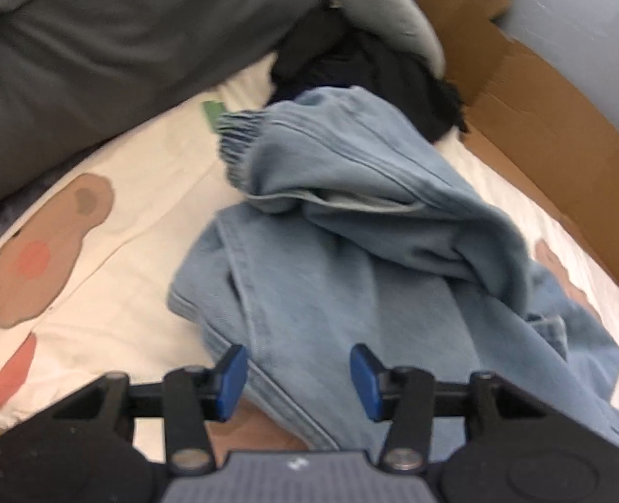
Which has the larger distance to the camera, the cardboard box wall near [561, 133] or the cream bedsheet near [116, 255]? The cardboard box wall.
